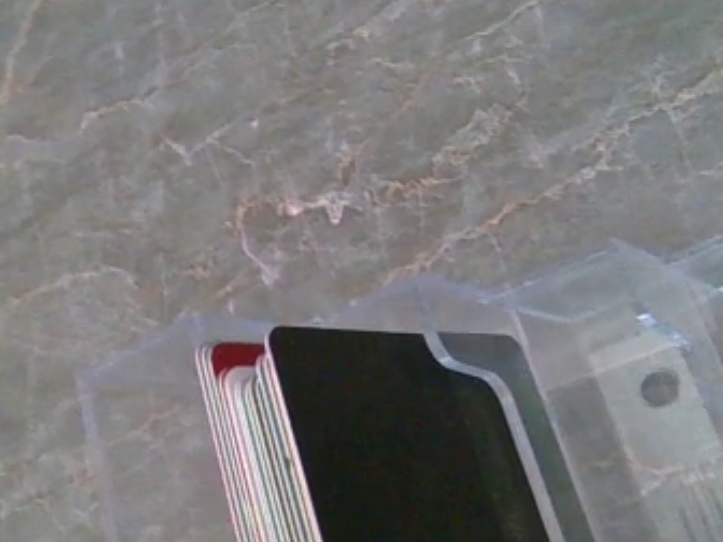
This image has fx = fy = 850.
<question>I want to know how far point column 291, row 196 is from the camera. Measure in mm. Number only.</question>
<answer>237</answer>
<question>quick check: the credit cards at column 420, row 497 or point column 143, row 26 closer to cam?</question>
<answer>credit cards at column 420, row 497</answer>
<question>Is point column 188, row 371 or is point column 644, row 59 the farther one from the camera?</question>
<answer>point column 188, row 371</answer>
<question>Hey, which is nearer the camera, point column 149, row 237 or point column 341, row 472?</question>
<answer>point column 341, row 472</answer>
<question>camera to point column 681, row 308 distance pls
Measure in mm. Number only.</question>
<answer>181</answer>
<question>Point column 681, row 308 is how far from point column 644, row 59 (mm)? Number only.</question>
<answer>57</answer>
